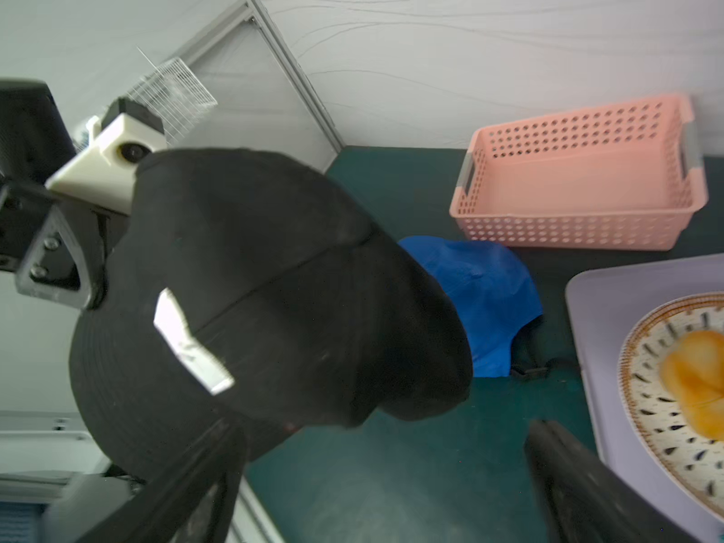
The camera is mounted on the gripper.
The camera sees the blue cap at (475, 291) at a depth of 0.38 m.
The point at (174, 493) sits 0.07 m from the camera.
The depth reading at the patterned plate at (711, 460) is 0.26 m.
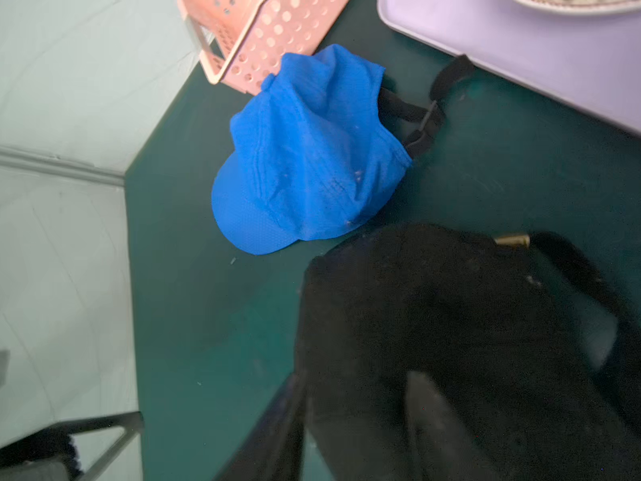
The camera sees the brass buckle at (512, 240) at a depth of 0.18 m.
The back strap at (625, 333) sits 0.14 m from the camera.
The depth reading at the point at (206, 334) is 0.44 m.
